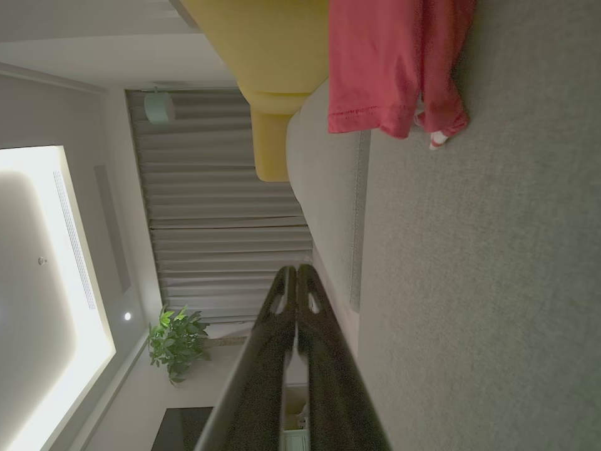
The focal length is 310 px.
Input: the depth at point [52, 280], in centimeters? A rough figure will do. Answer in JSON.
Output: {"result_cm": 254}
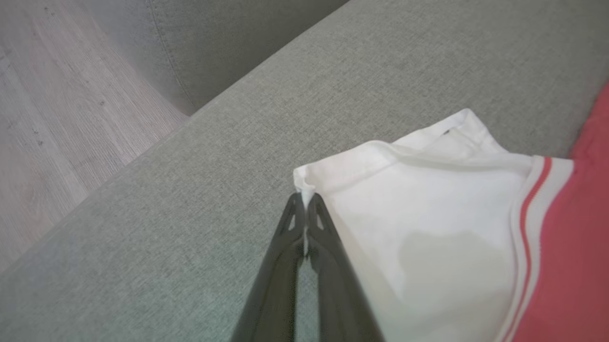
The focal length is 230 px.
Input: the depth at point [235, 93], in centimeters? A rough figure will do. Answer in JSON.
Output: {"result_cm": 16}
